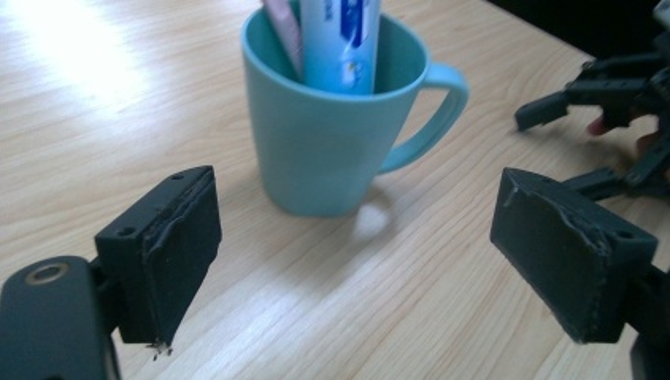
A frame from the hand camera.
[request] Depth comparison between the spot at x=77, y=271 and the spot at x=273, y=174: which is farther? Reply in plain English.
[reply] The spot at x=273, y=174, I'd say.
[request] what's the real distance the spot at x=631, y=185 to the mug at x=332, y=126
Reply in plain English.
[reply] Just about 207 millimeters.
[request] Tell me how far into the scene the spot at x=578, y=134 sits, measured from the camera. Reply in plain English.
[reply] 321 millimeters.
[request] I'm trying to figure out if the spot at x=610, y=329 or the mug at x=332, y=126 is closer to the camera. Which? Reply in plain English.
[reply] It's the spot at x=610, y=329.
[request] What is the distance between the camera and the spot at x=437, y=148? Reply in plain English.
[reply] 276 millimeters, roughly.
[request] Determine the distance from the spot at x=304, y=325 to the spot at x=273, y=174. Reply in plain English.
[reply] The distance is about 82 millimeters.
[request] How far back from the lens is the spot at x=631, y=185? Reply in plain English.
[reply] It's about 221 millimeters away.
